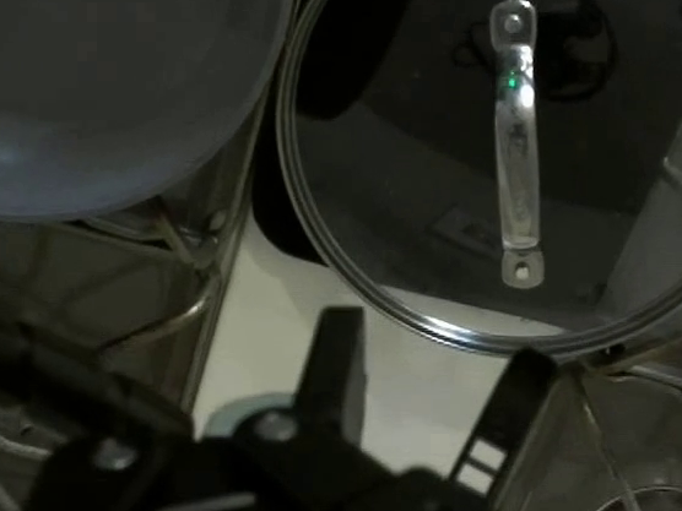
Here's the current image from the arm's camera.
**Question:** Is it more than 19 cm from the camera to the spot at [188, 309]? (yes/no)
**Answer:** yes

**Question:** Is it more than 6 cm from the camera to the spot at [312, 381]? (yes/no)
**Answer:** yes

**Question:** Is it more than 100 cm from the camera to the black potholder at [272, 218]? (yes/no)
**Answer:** no

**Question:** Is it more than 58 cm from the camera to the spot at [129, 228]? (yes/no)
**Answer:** no

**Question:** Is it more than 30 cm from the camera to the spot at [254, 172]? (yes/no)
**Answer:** yes

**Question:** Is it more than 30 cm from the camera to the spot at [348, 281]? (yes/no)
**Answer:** yes

